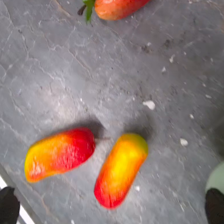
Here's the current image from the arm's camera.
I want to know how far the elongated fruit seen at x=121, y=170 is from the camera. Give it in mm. 186 mm
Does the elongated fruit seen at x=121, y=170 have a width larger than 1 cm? yes
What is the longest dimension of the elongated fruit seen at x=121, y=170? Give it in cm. 7.7 cm
